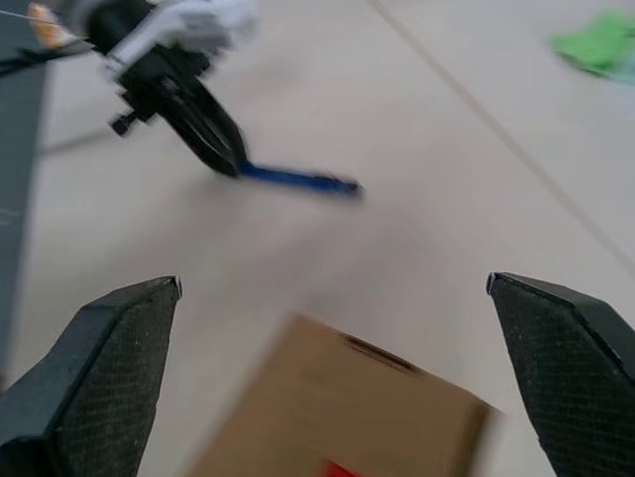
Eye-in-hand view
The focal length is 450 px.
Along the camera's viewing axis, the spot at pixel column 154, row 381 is 8.7 centimetres out.
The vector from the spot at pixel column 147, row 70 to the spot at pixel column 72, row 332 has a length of 23.7 centimetres.
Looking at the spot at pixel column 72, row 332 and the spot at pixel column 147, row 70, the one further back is the spot at pixel column 147, row 70.
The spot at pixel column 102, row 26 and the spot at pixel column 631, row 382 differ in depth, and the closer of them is the spot at pixel column 631, row 382.
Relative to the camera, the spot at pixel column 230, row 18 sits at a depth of 28.6 centimetres.
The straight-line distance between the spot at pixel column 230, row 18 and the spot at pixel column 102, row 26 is 7.9 centimetres.
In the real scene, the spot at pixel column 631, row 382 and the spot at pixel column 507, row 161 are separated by 34.0 centimetres, point to point.
